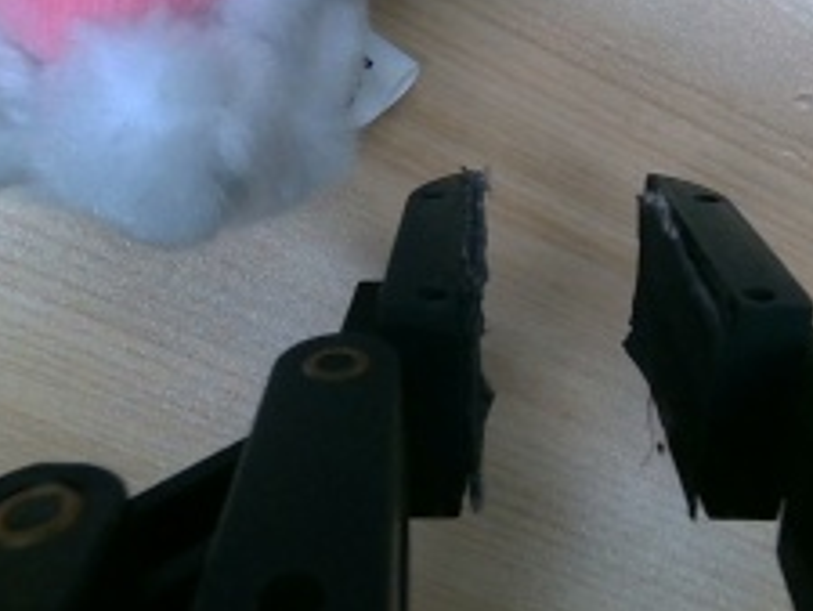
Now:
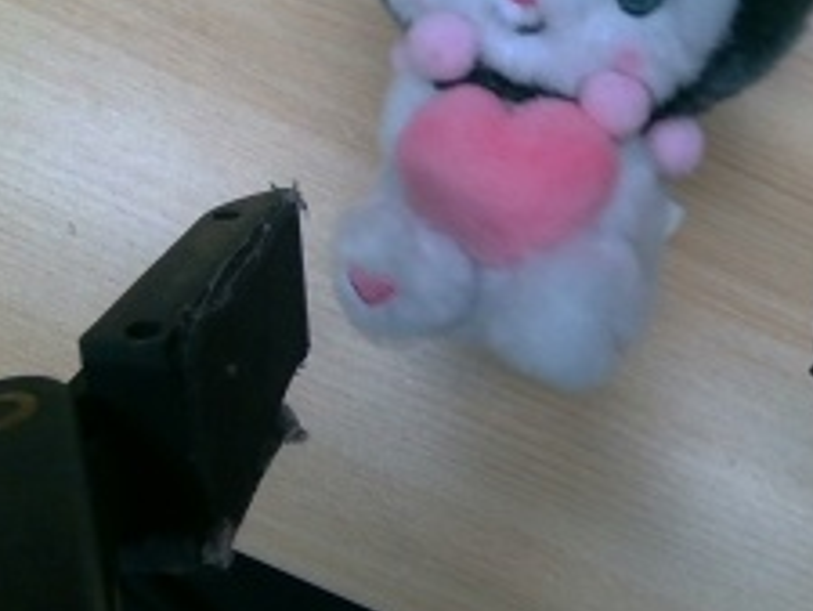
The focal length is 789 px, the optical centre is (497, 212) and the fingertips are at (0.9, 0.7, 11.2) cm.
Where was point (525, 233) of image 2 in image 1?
out of view
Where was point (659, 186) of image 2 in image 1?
out of view
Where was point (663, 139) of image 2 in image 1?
out of view
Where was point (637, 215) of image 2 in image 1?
[283, 8]
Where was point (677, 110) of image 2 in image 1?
out of view
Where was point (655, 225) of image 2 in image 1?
[330, 42]
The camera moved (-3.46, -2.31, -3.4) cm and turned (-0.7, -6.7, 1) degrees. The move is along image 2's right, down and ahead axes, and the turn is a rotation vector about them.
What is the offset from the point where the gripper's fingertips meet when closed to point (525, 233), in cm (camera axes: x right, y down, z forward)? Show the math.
In image 1: out of view, so can't triangulate
Estimated depth ≈ 11.0 cm
Right of the camera = (x - centre x) · depth / focal length = (525 - 497) · 11.0 / 789 = 0.4 cm
Down from the camera = (y - centre y) · depth / focal length = (233 - 212) · 11.0 / 789 = 0.3 cm
Offset = (right, down, depth) - fingertips = (0.4, 0.3, 11.0) - (0.9, 0.7, 11.2) = (-0.5, -0.4, -0.2) cm
Is that point where the fingertips would close? yes
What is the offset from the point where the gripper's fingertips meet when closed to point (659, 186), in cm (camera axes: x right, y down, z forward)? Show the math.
In image 1: out of view, so can't triangulate
Estimated depth ≈ 12.4 cm
Right of the camera = (x - centre x) · depth / focal length = (659 - 497) · 12.4 / 789 = 2.5 cm
Down from the camera = (y - centre y) · depth / focal length = (186 - 212) · 12.4 / 789 = -0.4 cm
Offset = (right, down, depth) - fingertips = (2.5, -0.4, 12.4) - (0.9, 0.7, 11.2) = (1.6, -1.1, 1.2) cm
Is that point where the fingertips would close? maybe
